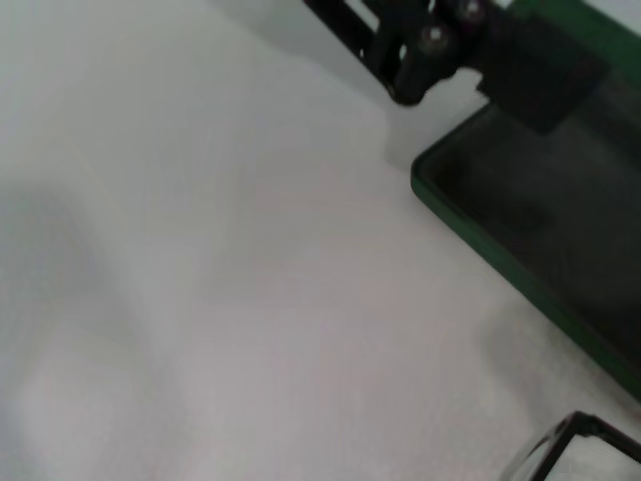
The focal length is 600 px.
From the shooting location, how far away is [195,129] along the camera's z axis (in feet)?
0.953

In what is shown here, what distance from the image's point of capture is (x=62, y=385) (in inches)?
9.59

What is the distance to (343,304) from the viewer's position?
25.0 cm

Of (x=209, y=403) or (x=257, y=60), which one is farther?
(x=257, y=60)

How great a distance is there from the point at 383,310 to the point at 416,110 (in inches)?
3.91

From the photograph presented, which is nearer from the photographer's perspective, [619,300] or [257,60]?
[619,300]

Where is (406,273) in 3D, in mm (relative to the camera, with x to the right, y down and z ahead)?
(33, 13, 253)

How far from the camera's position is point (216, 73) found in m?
0.304

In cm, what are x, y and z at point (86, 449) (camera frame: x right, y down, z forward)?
(-9.1, 7.9, 23.3)

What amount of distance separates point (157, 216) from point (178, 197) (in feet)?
0.042

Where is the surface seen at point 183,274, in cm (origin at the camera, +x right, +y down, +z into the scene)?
(-6.2, 1.4, 26.0)

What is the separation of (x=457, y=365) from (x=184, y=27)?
0.219 meters

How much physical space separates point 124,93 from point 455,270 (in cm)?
18.3

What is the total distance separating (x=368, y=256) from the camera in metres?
0.258

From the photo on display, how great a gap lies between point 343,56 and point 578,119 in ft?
0.375

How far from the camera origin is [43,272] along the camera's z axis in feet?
0.869

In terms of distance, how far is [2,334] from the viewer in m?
0.254

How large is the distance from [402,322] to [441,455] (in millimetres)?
52

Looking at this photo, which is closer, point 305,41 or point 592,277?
point 592,277

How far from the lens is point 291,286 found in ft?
0.835

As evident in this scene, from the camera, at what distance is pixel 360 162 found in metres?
0.277
